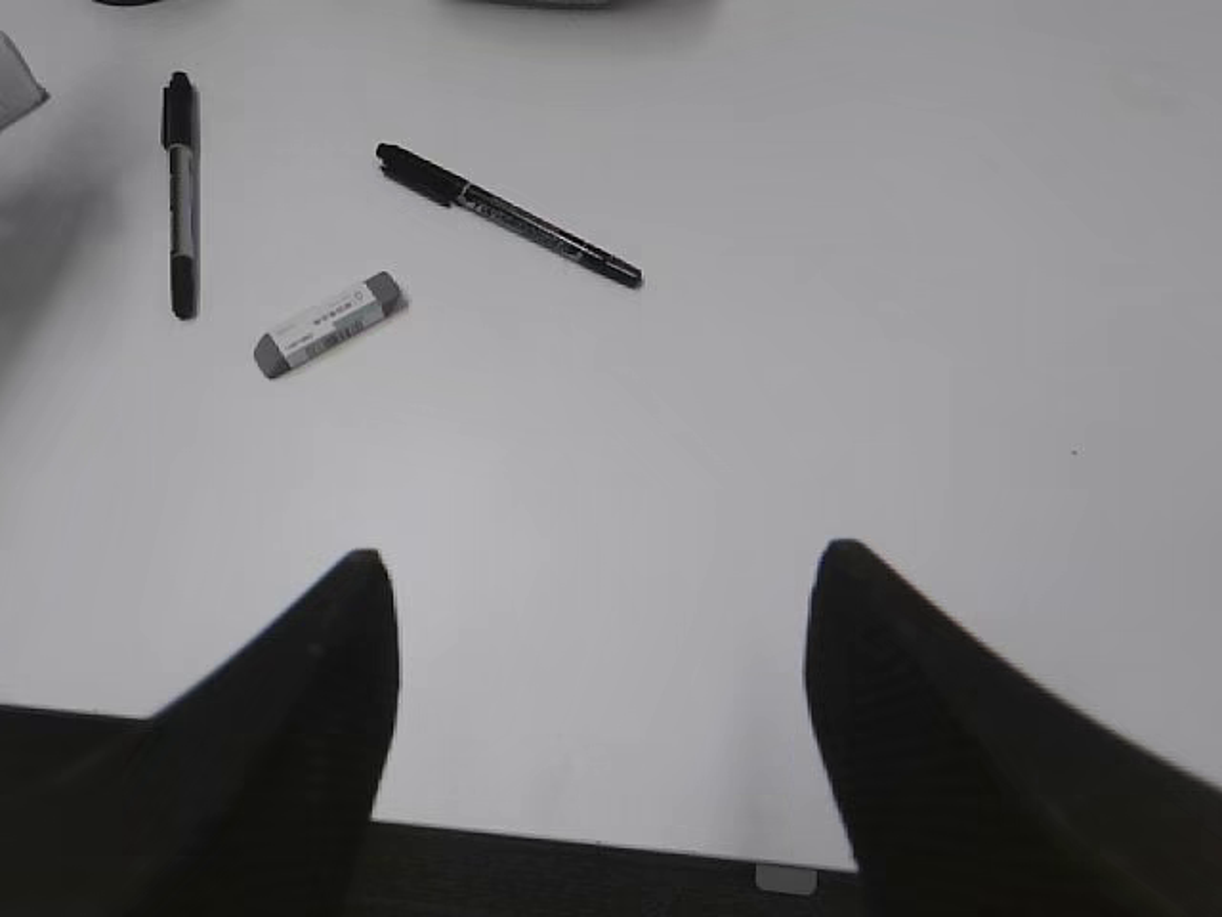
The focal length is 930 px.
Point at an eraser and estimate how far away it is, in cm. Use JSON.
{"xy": [329, 319], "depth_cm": 38.6}
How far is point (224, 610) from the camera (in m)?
0.34
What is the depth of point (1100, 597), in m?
0.34
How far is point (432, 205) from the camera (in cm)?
42.6
